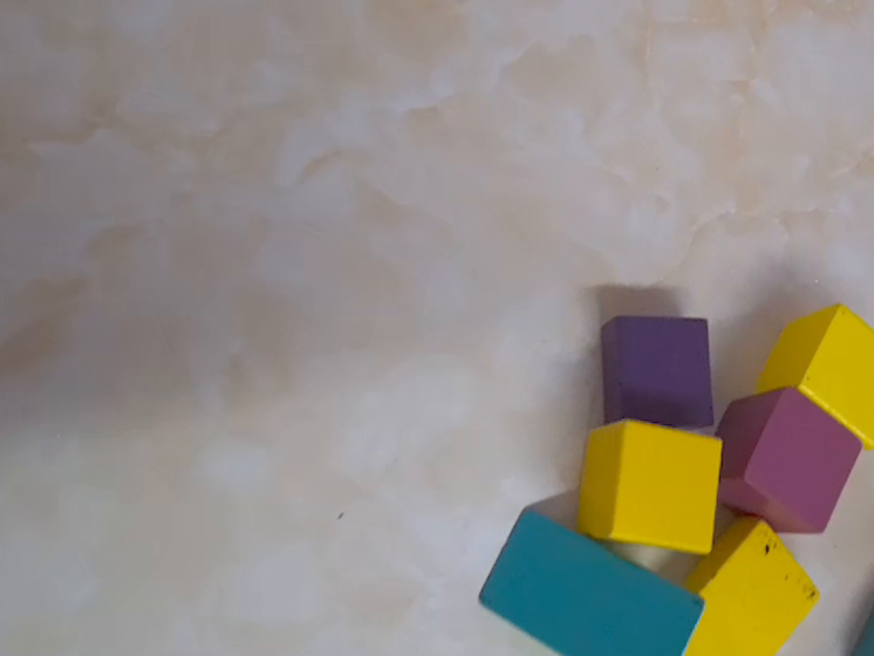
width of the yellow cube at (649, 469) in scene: 0.036 m
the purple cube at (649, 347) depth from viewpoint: 0.227 m
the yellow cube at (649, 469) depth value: 0.208 m
